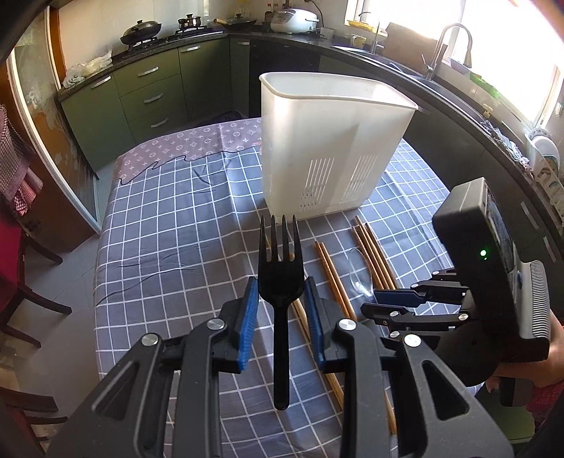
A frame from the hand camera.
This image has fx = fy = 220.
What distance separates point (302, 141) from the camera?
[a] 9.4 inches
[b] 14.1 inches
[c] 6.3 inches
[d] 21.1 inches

c

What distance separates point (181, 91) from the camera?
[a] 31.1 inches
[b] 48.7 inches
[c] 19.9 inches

b

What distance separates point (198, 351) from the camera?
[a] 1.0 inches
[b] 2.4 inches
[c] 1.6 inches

b

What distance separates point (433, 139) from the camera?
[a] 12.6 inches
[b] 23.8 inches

b

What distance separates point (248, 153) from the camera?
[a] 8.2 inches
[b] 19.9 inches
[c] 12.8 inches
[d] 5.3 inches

c

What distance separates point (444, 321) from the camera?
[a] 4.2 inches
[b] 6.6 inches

a

